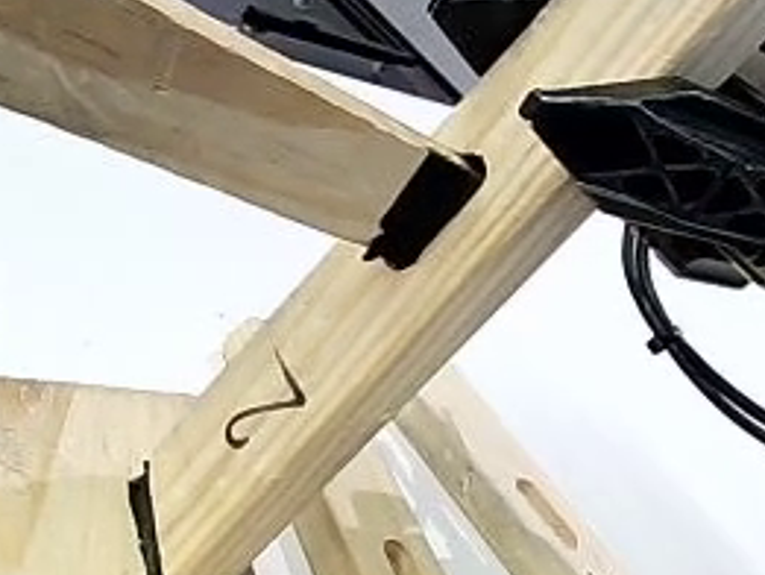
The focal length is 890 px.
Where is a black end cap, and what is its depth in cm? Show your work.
Pixel: (444, 186)
Endpoints: (388, 263), (462, 157)
Size in pixels = sqrt((462 - 388)^2 + (263 - 157)^2) = 129 px
Physical size: about 3.0 cm
Distance = focal length * physical size / size in pixels = 890 * 3.0 / 129 = 20.7 cm
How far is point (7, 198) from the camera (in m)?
0.335
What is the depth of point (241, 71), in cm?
16.2
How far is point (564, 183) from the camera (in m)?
0.195
